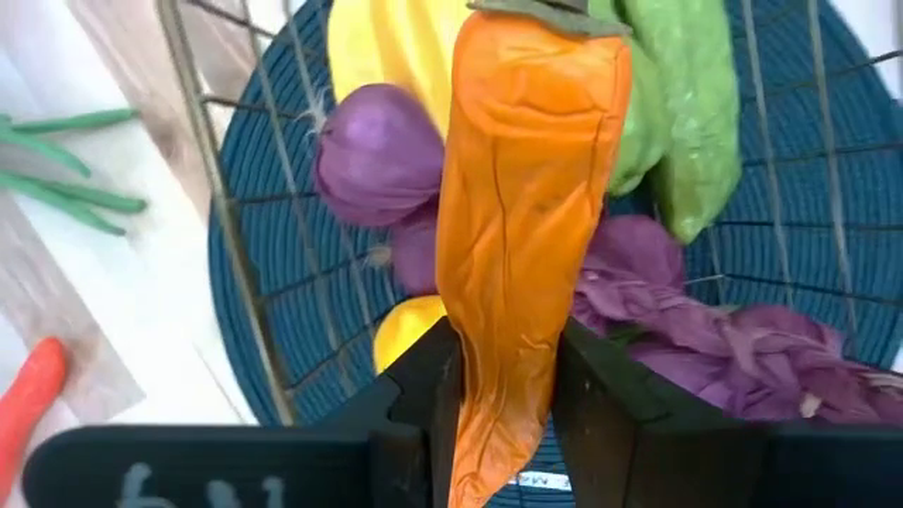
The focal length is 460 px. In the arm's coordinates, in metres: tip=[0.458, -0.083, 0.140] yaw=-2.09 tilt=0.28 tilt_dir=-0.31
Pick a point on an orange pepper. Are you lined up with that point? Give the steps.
Orange pepper: pixel (541, 82)
Going straight down, the gripper lands at: (501, 334)
Offset right in the picture ~ 0.004 m
Offset up in the picture ~ 0.049 m
Picture right, in the arm's axes = (cos(yaw), sin(yaw)) = (cos(-2.09), sin(-2.09)) = (-0.496, -0.868)
Picture up, in the arm's axes = (-sin(yaw), cos(yaw)) = (0.868, -0.496)
Move = offset right * picture right + offset up * picture up = 0.004 * (-0.496, -0.868) + 0.049 * (0.868, -0.496) = (0.041, -0.028) m
Target = tip + move = (0.458, -0.083) + (0.041, -0.028) = (0.499, -0.111) m
Distance to move = sqrt(0.041**2 + (-0.028)**2) = 0.050 m
Lined up (within 0.02 m)? 0.050 >= 0.02, so no
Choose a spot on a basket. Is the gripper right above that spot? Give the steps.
Basket: pixel (800, 246)
Going straight down, the gripper lands at: (501, 334)
Offset right in the picture ~ 0.166 m
Offset up in the picture ~ 0.014 m
Picture right, in the arm's axes = (cos(yaw), sin(yaw)) = (cos(-2.09), sin(-2.09)) = (-0.496, -0.868)
Picture up, in the arm's axes = (-sin(yaw), cos(yaw)) = (0.868, -0.496)
Move = offset right * picture right + offset up * picture up = 0.166 * (-0.496, -0.868) + 0.014 * (0.868, -0.496) = (-0.070, -0.151) m
Target = tip + move = (0.458, -0.083) + (-0.070, -0.151) = (0.388, -0.234) m
Distance to move = sqrt((-0.070)**2 + (-0.151)**2) = 0.166 m
Lined up (within 0.02 m)? 0.166 >= 0.02, so no
